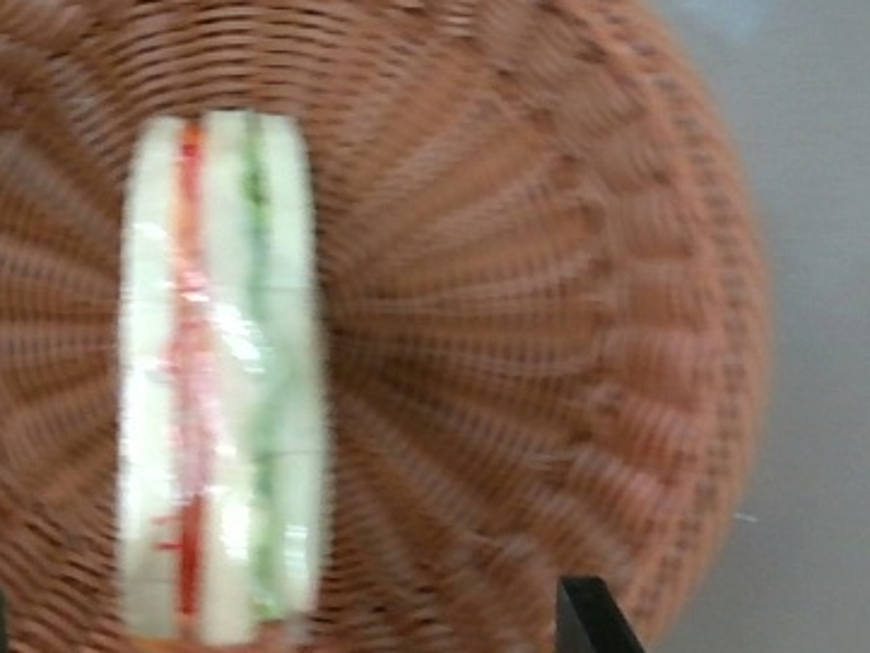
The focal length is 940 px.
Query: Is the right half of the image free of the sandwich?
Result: yes
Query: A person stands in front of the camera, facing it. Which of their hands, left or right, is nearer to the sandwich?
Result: right
